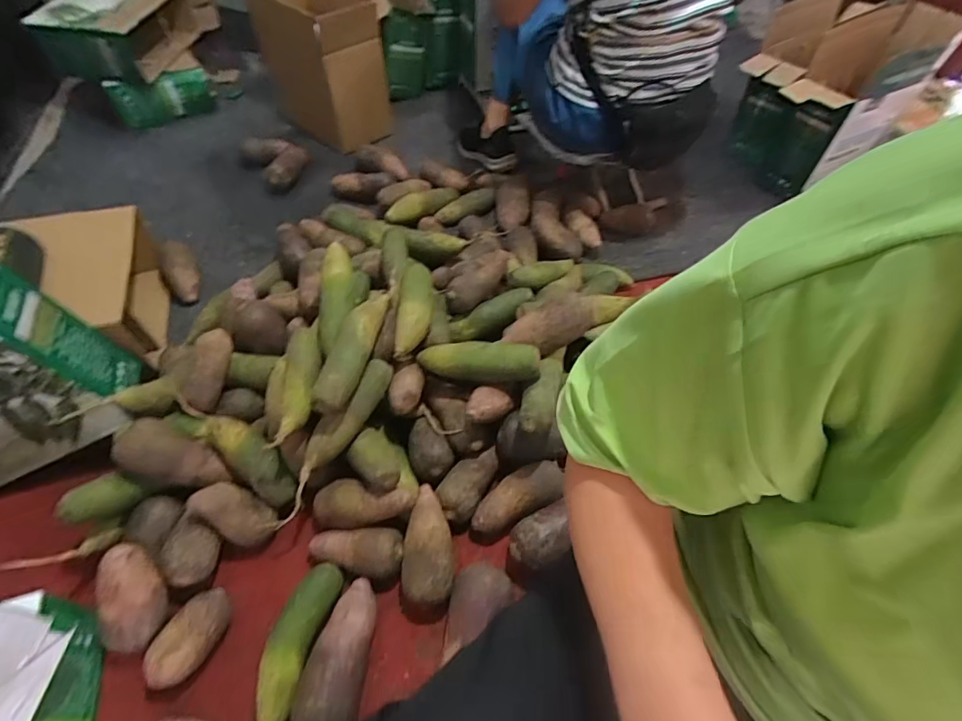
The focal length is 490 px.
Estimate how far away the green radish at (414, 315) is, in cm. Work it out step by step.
Edge pixels: (411, 259), (400, 359)
Actual span ≈ 16.6 cm
Span in the image = √((411 − 400)² + (359 − 259)²) = 101 px
Distance = focal length × actual span / span in the image = 490 × 16.6 / 101 = 80.5 cm
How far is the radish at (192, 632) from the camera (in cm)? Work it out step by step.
Edge pixels: (227, 594), (147, 687)
Actual span ≈ 16.0 cm
Span in the image = √((227 − 147)² + (687 − 594)²) = 123 px
Distance = focal length × actual span / span in the image = 490 × 16.0 / 123 = 63.7 cm
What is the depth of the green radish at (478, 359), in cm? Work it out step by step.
Edge pixels: (416, 361), (540, 361)
Actual span ≈ 19.2 cm
Span in the image = 540 − 416 = 124 px
Distance = focal length × actual span / span in the image = 490 × 19.2 / 124 = 75.9 cm
